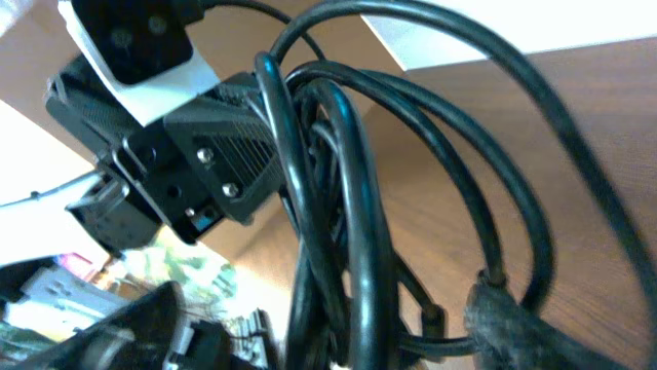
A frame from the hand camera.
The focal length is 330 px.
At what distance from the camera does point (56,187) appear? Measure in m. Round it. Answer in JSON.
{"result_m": 0.32}

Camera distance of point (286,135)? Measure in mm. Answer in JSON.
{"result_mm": 78}

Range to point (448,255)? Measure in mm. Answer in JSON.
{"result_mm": 462}

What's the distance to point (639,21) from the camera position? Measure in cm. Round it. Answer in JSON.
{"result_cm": 46}

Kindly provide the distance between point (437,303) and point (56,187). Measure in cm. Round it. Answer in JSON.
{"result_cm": 44}

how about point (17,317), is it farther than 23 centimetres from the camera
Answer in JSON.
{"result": true}

